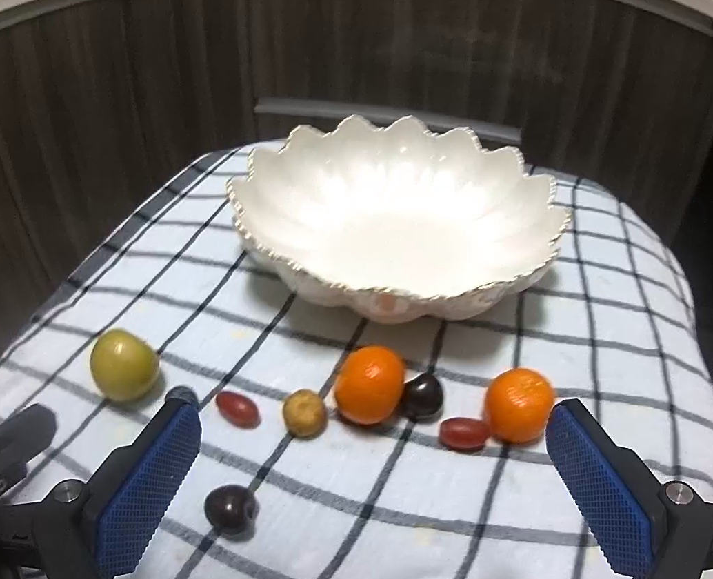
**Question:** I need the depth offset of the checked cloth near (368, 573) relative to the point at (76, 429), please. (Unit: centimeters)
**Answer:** -5.2

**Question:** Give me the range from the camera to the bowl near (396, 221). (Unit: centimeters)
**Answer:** 40.1

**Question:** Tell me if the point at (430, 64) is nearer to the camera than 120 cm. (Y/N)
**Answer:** Y

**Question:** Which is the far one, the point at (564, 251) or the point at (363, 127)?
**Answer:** point at (363, 127)

